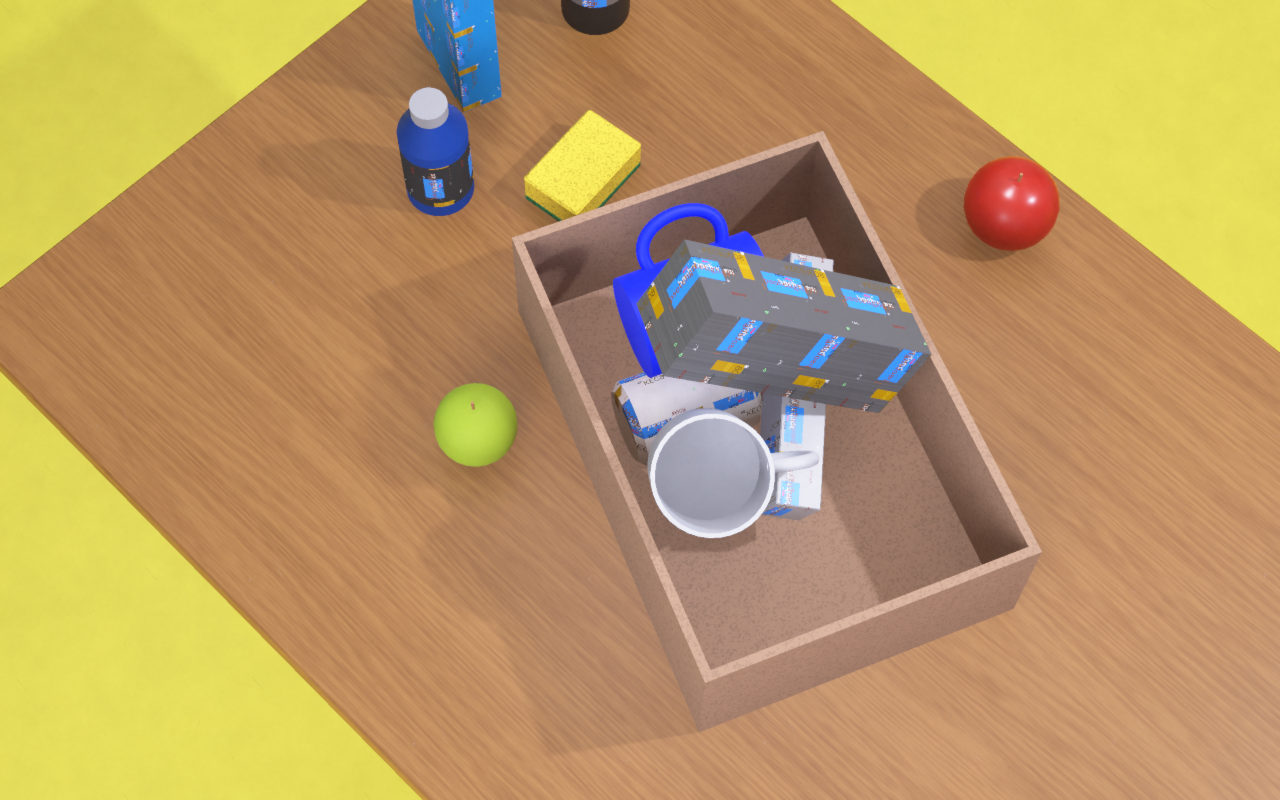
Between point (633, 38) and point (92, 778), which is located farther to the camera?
point (92, 778)

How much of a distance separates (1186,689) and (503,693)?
512mm

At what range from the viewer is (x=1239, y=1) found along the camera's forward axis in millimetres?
2702

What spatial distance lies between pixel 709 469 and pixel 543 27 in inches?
18.86

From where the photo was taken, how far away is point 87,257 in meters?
1.72

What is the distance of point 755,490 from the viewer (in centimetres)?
154.8

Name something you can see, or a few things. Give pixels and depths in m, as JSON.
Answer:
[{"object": "box", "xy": [780, 328], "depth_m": 1.451}, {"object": "mug", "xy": [715, 472], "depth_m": 1.560}]

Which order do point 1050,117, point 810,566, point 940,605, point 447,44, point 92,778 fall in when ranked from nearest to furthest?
point 940,605 → point 810,566 → point 447,44 → point 92,778 → point 1050,117

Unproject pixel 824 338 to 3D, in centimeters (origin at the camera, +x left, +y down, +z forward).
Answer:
(-13.0, -4.3, 147.5)

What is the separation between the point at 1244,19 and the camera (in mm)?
2690

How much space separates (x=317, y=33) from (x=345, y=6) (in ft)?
0.18

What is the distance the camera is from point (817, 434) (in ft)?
5.11

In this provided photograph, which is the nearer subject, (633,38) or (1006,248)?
(1006,248)

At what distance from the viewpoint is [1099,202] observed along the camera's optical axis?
8.434 ft

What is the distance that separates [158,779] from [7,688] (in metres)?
0.20

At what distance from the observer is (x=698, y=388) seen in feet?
5.24

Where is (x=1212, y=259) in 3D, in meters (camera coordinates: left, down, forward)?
(-0.694, -0.170, 2.538)

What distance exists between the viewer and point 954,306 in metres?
1.71
